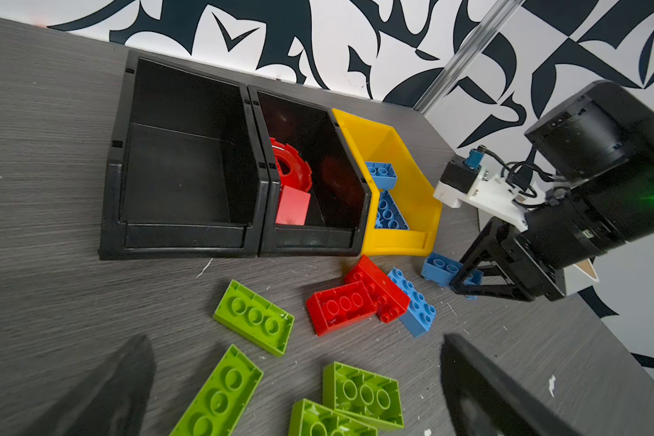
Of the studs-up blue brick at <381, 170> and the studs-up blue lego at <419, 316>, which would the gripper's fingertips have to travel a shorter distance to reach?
studs-up blue lego
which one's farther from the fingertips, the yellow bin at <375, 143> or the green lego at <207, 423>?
yellow bin
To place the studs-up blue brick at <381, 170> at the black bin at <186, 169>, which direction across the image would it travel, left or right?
left
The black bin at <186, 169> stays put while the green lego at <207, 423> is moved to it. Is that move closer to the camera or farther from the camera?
farther
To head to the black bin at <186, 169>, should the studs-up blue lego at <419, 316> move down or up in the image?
up
